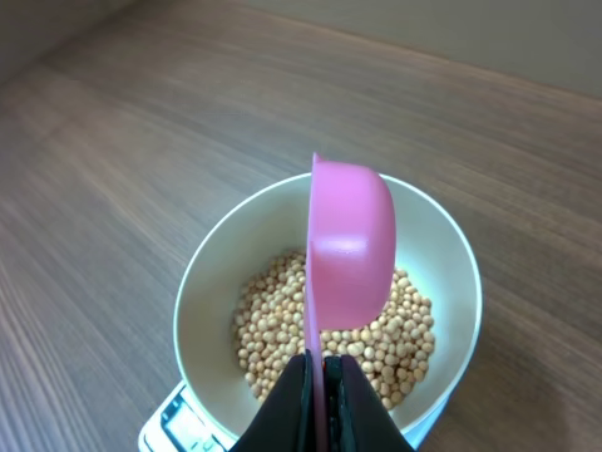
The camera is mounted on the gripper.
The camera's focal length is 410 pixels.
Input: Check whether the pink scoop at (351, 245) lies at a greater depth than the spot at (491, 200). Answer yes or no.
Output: No
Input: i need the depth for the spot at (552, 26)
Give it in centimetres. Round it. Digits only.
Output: 36
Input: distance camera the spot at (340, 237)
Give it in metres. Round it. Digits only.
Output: 0.11
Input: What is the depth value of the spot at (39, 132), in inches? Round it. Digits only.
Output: 24
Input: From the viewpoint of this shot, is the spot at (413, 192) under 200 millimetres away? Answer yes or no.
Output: No
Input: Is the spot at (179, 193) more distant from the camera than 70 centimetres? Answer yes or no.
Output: No
